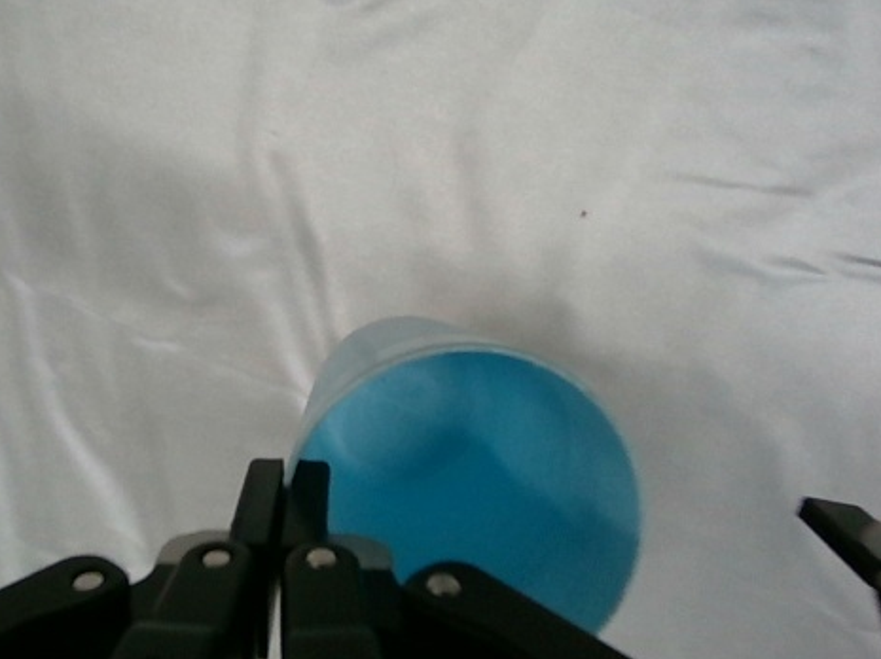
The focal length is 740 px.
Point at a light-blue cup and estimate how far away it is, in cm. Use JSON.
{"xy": [468, 455], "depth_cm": 22.7}
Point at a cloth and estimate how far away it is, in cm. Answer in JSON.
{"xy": [131, 91], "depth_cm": 36.0}
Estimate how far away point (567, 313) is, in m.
0.378
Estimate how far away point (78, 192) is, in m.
0.372
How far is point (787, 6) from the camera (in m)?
0.341
